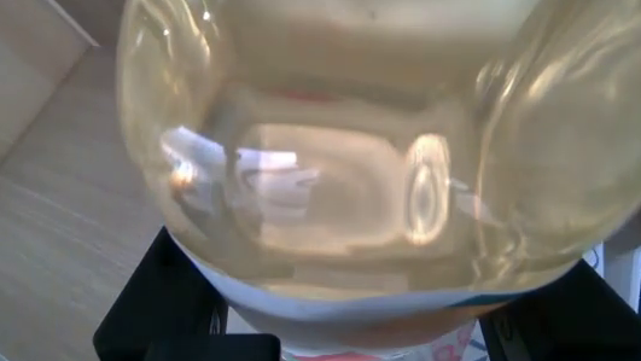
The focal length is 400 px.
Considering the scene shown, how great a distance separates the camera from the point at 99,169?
0.40 metres

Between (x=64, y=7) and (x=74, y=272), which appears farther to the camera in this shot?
(x=64, y=7)

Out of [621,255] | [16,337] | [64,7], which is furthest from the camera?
[64,7]

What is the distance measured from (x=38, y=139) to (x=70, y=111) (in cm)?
4.8

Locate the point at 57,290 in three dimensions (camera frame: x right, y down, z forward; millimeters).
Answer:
(-230, 96, 339)

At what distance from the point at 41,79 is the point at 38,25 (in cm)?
6.1

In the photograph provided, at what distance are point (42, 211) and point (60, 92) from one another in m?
0.17

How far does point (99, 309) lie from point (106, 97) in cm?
25.6

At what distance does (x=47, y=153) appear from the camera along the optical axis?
1.408 ft

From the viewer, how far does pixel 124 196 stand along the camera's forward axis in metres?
0.38

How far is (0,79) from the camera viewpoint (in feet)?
1.37

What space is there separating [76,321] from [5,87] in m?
0.29

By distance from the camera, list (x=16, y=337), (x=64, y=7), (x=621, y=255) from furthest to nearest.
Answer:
(x=64, y=7) > (x=16, y=337) > (x=621, y=255)

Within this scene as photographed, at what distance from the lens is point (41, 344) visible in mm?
317

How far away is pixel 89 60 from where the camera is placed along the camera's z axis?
19.31 inches

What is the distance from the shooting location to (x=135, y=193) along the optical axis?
0.38m

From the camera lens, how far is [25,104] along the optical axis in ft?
1.47

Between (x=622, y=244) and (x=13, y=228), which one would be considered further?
(x=13, y=228)

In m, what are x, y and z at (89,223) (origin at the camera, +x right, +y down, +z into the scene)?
(-0.219, 0.041, 0.368)

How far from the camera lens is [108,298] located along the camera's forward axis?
0.32 metres

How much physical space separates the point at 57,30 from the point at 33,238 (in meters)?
0.25

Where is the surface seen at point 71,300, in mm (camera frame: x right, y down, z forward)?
(-212, 102, 331)

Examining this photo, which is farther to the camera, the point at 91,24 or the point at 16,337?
the point at 91,24
